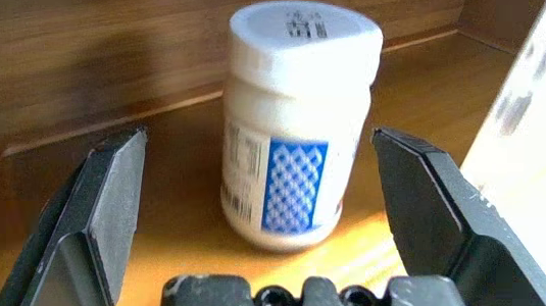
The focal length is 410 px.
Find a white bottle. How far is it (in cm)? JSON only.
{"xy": [303, 57], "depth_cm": 13.9}
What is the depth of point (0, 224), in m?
0.190
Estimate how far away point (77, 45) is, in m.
0.226
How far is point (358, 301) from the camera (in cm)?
6.5
